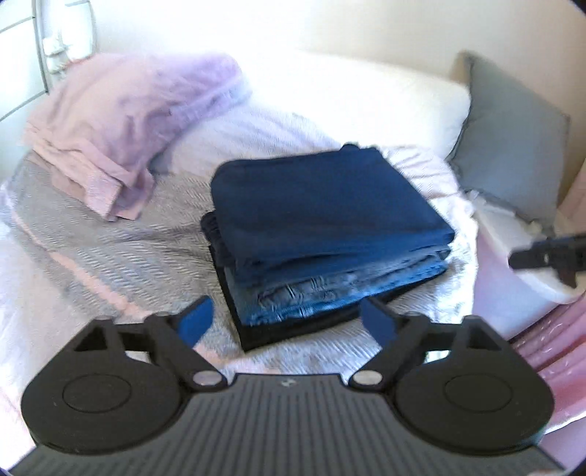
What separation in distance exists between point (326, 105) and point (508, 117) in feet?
1.627

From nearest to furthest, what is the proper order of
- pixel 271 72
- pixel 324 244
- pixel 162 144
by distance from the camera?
pixel 324 244
pixel 162 144
pixel 271 72

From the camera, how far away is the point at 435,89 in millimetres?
541

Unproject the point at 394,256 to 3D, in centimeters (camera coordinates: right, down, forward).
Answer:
(12.8, 2.6, 32.3)

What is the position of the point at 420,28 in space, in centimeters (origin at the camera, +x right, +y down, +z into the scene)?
(35.1, -56.8, 51.7)

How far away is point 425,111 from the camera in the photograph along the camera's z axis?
0.556 metres

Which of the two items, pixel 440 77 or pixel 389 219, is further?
pixel 440 77

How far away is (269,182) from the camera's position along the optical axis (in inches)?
14.04

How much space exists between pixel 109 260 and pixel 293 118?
1.685 feet

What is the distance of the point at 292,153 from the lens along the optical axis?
22.15 inches

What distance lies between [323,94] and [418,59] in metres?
0.310

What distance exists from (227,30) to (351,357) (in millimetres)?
921

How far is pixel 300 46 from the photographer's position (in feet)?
2.140

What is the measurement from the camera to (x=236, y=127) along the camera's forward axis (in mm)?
588

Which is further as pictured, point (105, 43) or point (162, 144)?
point (105, 43)

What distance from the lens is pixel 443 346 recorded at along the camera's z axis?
0.079 meters

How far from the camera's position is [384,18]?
534mm

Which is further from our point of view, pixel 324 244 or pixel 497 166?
pixel 497 166

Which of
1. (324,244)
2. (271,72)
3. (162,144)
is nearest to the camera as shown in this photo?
(324,244)

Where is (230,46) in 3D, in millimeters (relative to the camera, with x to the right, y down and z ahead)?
(-197, -602, 693)

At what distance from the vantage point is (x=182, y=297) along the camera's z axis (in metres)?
0.402

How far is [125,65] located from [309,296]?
2.500ft

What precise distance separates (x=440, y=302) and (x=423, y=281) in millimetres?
46
